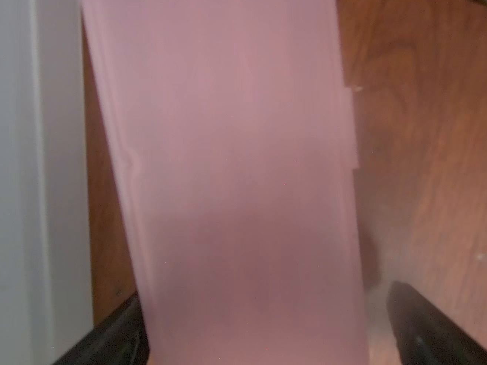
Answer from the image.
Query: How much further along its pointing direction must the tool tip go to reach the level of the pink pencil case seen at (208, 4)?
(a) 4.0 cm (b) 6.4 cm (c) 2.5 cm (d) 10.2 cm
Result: (c) 2.5 cm
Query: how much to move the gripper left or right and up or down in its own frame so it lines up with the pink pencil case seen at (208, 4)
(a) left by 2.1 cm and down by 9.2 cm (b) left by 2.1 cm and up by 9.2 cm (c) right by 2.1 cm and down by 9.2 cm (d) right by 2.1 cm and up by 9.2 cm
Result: (b) left by 2.1 cm and up by 9.2 cm
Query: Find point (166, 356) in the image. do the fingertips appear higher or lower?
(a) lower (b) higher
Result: (b) higher
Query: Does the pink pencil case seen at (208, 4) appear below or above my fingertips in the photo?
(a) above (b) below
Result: (a) above
